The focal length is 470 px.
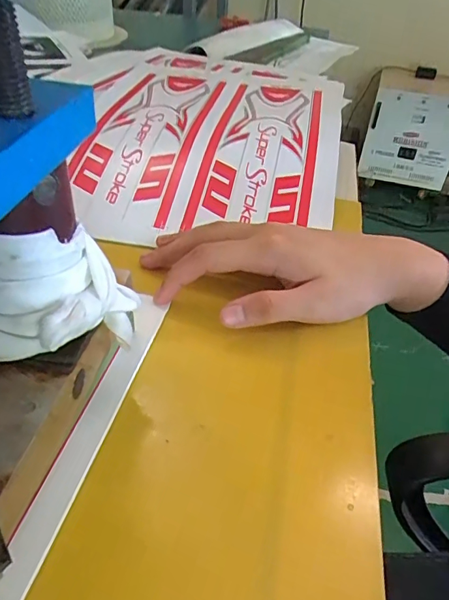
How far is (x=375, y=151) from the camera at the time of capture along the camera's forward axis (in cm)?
201.1

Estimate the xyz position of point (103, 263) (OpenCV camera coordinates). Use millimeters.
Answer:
(-54, -16, 208)

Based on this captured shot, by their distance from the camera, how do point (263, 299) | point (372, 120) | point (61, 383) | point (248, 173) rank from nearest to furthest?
point (61, 383), point (263, 299), point (248, 173), point (372, 120)

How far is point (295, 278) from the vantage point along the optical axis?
0.915 feet

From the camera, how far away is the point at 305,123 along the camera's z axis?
17.27 inches

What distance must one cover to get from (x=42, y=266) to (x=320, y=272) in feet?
0.524

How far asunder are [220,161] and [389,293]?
7.27 inches

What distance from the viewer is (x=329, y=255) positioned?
282mm

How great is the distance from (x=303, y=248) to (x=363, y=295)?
0.047m

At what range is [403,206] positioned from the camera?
6.667 feet

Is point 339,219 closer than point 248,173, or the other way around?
point 248,173

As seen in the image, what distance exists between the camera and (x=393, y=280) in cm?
29.0

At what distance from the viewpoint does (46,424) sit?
182 mm

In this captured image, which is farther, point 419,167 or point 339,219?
point 419,167

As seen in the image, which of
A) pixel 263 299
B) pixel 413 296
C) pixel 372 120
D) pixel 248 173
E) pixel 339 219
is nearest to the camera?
pixel 263 299

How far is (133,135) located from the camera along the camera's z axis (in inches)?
16.31

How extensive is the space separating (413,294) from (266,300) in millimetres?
100

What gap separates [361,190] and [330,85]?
5.199ft

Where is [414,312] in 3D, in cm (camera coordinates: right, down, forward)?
(12.7, 0.9, 31.4)

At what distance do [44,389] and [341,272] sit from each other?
0.177 m

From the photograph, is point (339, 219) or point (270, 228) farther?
point (339, 219)

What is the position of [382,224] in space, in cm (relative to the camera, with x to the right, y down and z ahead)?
(65.3, -31.2, 193.5)

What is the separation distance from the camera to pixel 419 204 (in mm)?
2084
